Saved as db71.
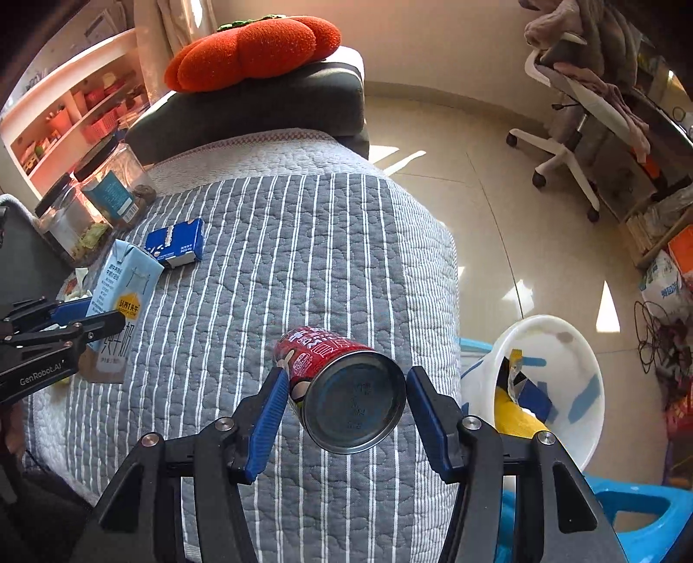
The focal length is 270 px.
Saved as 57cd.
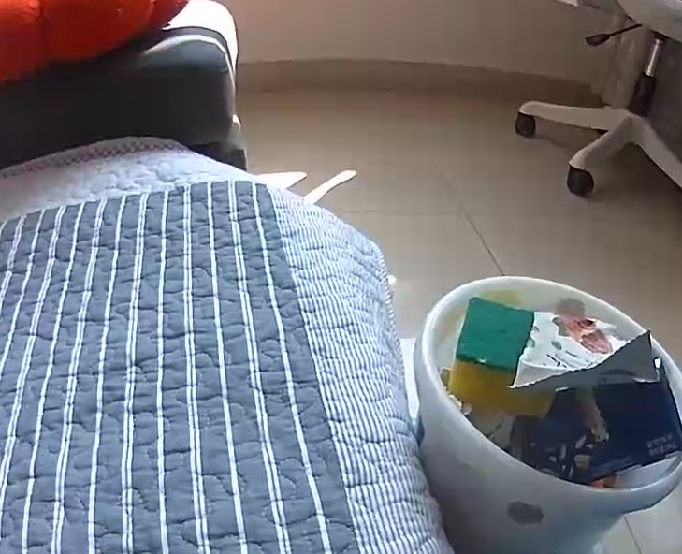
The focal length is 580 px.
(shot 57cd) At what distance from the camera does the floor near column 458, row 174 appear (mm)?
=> 1241
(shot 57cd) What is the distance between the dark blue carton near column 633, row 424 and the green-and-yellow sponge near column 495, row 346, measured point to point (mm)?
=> 93
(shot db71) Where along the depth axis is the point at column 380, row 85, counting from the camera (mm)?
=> 1057
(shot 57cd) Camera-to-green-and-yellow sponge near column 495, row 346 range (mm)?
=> 322
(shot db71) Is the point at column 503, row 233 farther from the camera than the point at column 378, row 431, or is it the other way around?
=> point at column 503, row 233
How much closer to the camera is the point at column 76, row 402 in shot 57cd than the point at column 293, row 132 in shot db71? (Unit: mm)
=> 62
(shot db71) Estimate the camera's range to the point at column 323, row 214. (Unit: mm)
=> 324
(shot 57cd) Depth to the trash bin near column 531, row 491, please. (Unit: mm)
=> 270
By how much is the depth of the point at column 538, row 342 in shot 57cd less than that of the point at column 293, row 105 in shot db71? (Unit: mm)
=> 72
